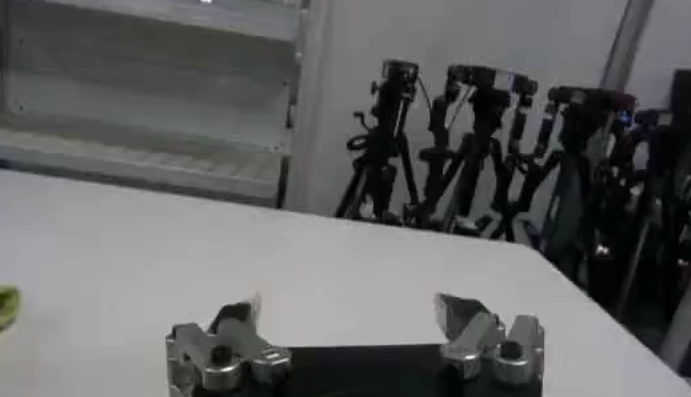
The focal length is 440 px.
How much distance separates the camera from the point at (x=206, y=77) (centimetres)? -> 134.3 centimetres
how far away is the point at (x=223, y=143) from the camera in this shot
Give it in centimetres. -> 137.7 centimetres
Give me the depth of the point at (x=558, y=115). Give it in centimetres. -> 137.7 centimetres
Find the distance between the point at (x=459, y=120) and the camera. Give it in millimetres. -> 1312 millimetres
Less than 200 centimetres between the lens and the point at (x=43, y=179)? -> Yep
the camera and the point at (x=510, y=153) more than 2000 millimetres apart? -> Nope
